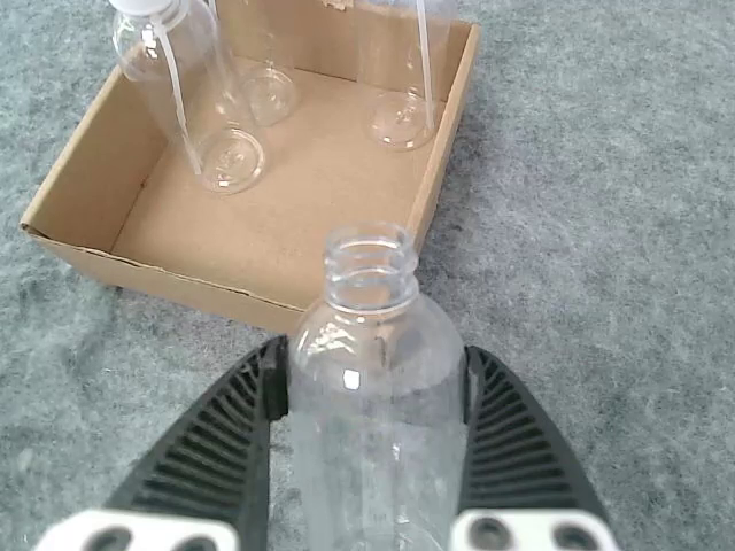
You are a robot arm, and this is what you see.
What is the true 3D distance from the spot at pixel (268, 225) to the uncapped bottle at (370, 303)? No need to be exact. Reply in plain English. 166 mm or so.
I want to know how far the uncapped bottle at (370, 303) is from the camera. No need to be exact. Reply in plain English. 121 mm, roughly.
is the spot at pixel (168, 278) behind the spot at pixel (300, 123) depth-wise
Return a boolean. false
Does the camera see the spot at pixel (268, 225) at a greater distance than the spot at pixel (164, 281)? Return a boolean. true
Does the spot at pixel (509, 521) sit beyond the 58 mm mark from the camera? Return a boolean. true
